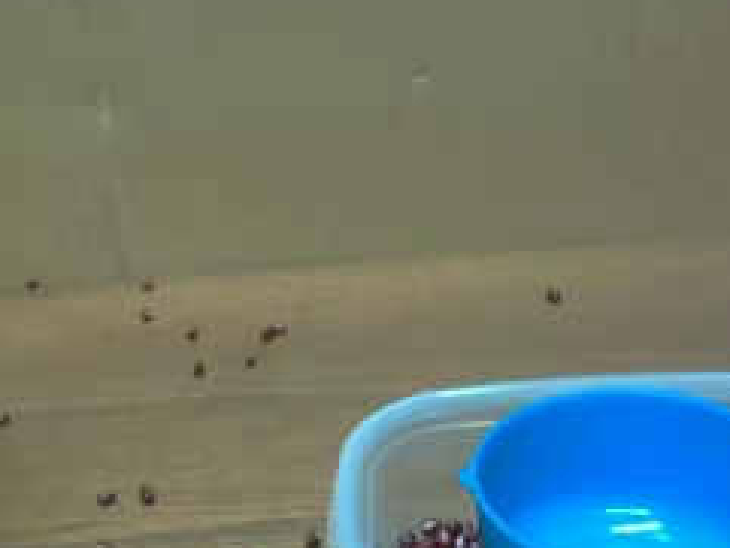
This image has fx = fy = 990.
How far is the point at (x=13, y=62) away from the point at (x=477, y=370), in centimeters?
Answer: Approximately 33.4 cm
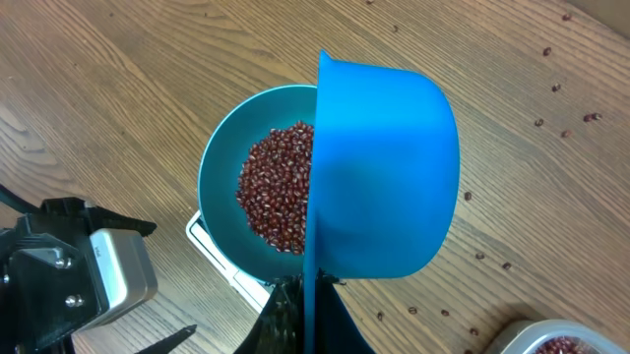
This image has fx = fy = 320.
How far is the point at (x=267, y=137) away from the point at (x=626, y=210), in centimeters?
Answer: Approximately 36.6 cm
